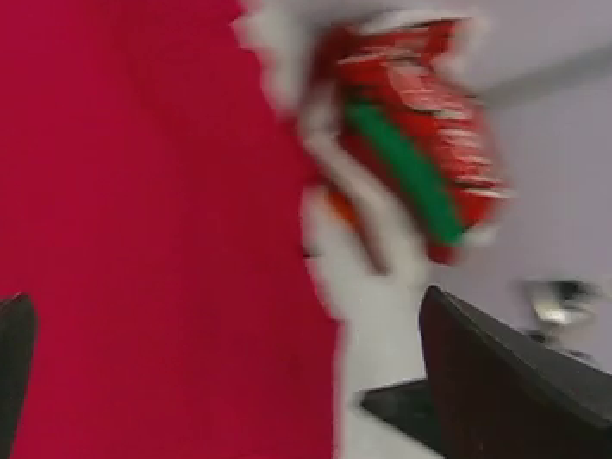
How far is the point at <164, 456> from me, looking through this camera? about 0.484 m
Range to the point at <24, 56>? about 0.472 m
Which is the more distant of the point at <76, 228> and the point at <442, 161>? the point at <442, 161>
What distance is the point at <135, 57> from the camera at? about 0.588 m
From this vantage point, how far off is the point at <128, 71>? about 0.571 m
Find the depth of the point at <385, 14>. about 0.829 m
